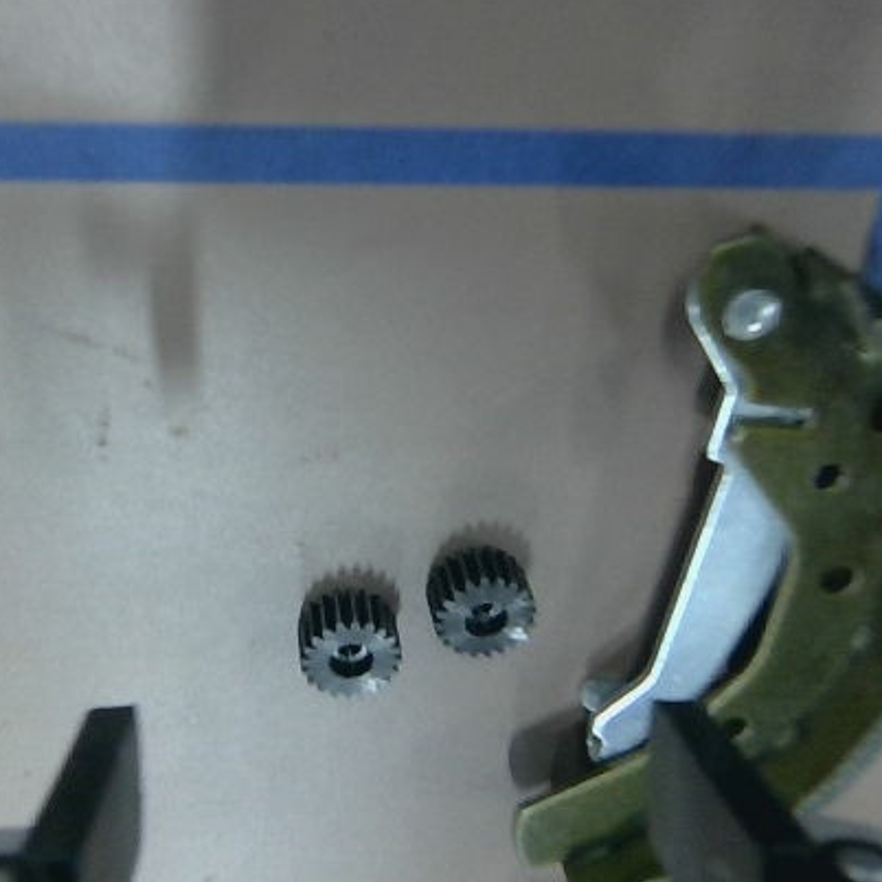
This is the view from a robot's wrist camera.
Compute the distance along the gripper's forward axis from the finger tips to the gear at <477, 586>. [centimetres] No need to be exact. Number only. 5
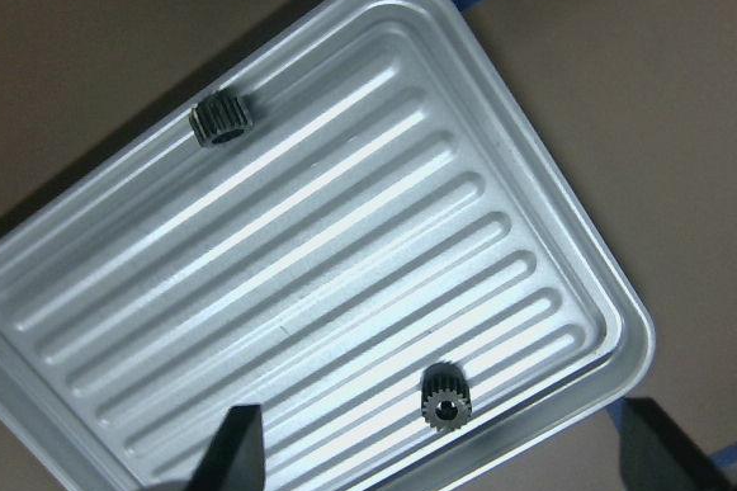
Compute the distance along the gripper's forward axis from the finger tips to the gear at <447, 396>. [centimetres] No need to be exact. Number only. 9
